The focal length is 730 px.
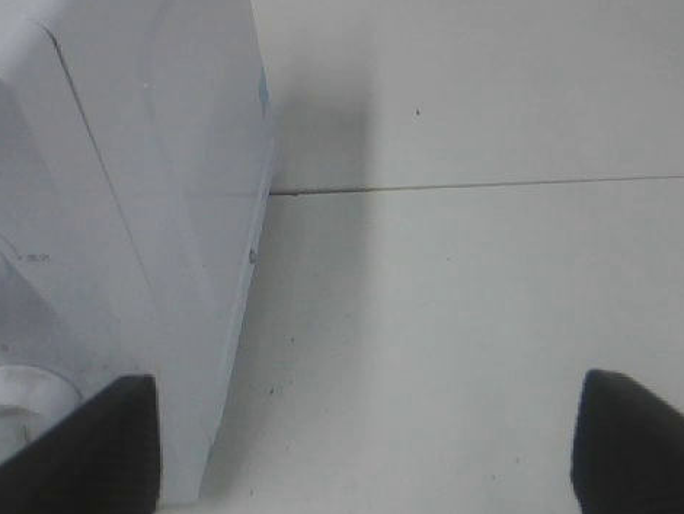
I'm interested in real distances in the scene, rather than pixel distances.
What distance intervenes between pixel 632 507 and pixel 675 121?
547mm

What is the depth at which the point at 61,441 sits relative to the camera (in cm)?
9.4

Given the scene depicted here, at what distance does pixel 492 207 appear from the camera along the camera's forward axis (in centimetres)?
52.8

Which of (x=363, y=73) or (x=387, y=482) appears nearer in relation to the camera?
(x=387, y=482)

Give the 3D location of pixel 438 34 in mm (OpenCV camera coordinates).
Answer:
(96, -221, 714)

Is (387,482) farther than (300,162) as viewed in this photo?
No

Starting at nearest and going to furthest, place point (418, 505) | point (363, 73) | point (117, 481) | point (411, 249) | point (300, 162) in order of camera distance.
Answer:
1. point (117, 481)
2. point (418, 505)
3. point (411, 249)
4. point (300, 162)
5. point (363, 73)

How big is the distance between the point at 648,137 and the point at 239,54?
0.32 m

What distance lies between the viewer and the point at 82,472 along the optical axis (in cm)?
9.1

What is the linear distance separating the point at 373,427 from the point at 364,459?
20 mm

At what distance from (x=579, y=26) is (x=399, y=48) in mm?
177

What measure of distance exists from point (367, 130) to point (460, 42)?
0.16 meters

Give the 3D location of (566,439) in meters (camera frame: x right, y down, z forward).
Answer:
(0.120, 0.097, 0.388)

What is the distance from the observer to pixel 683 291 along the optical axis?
456mm

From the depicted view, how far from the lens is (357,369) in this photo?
1.422 feet

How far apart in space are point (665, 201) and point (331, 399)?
28.7cm

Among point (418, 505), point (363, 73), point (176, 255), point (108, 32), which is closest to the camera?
point (108, 32)

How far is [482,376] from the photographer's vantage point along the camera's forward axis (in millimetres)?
421

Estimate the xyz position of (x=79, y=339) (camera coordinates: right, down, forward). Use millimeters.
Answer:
(-97, 31, 275)

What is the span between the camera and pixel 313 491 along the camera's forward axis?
1.243ft

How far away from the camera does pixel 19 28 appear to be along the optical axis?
0.22 metres

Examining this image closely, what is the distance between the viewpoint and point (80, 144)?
0.800ft

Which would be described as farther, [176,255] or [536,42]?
[536,42]
